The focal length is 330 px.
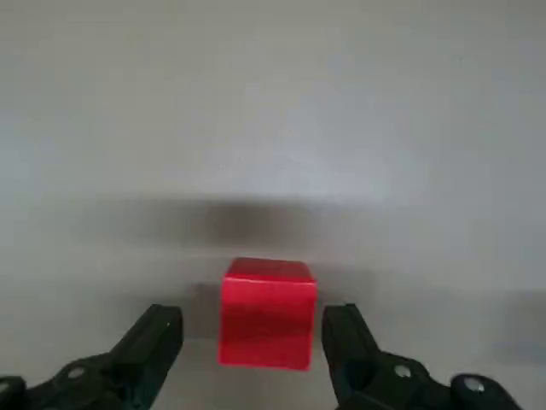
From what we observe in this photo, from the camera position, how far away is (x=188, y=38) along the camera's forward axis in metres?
0.212

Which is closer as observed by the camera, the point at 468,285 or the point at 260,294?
the point at 260,294

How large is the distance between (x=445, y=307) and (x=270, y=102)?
0.587ft

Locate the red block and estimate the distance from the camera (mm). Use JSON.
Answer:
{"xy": [269, 313], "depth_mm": 171}

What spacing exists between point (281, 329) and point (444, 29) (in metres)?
0.214

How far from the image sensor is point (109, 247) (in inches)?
8.45

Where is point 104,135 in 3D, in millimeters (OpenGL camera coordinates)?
(-111, 47, -212)

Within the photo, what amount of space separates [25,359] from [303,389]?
0.185 metres

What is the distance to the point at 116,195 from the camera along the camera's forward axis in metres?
0.214

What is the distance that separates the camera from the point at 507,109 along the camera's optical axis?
21.6 centimetres

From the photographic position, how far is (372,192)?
8.52 inches

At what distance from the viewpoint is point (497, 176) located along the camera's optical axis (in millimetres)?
218

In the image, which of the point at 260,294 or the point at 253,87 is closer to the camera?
the point at 260,294

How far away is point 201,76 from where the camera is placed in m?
0.212

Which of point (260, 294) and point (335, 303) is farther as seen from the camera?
point (335, 303)

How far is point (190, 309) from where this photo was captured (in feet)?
0.711

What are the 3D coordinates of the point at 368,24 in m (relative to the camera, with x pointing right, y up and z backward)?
(0.061, 0.120, -0.213)

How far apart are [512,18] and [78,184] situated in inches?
11.93
